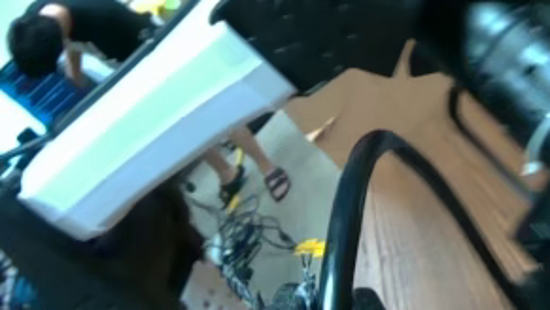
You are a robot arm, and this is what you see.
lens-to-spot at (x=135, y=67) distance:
33 cm
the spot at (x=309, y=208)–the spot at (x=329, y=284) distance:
271 cm
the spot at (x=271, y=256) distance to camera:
272 cm
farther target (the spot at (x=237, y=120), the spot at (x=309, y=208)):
the spot at (x=309, y=208)
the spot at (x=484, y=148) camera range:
85 cm
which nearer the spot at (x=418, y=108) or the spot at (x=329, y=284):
the spot at (x=329, y=284)
